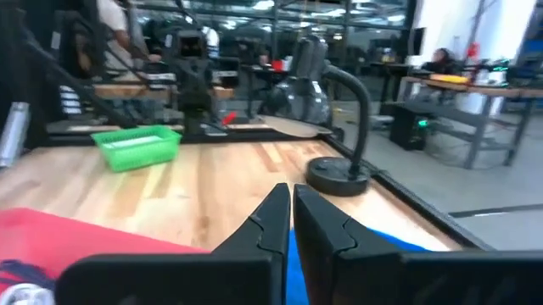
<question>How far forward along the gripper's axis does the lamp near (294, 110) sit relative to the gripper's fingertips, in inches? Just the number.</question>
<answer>12.9</answer>
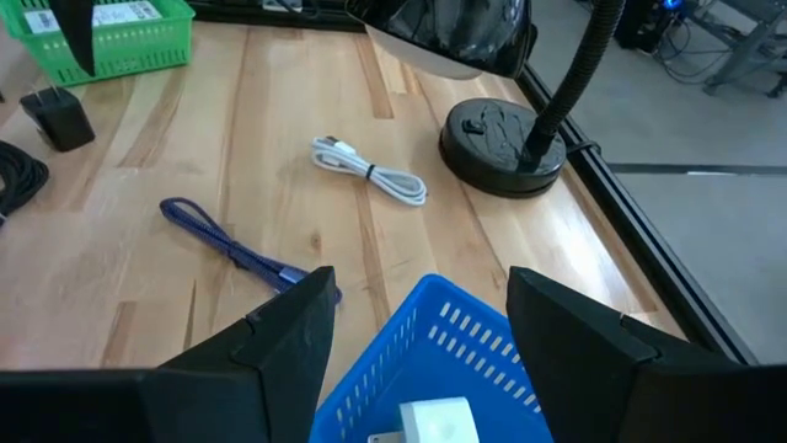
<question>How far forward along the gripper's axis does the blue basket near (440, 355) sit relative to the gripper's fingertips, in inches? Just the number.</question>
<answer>4.6</answer>
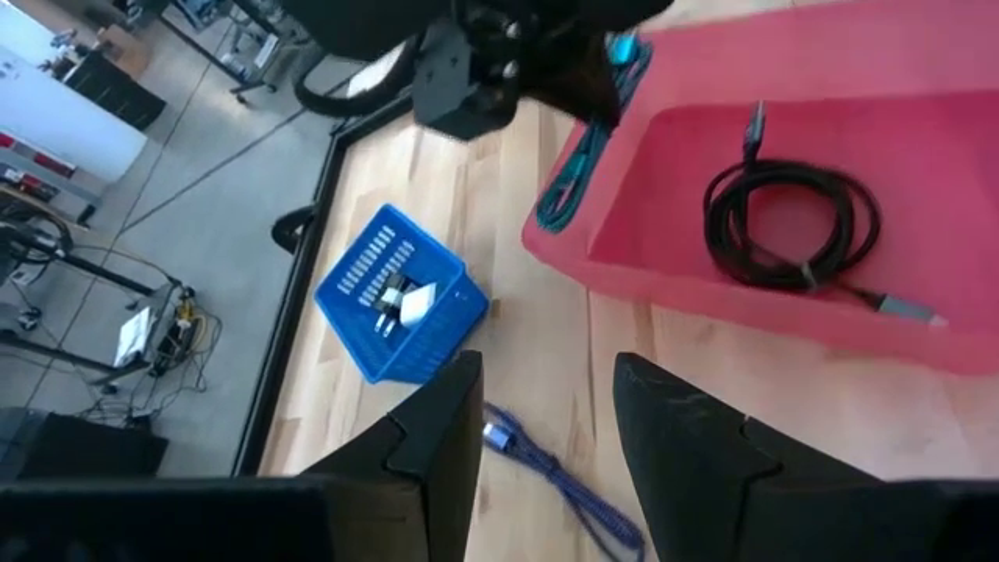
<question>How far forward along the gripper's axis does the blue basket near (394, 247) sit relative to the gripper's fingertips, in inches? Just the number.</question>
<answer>14.8</answer>
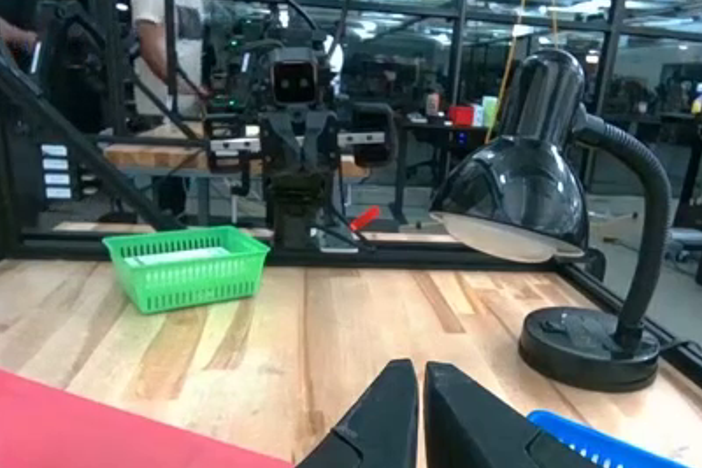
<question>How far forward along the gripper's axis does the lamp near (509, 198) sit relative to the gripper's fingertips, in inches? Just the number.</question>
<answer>13.0</answer>
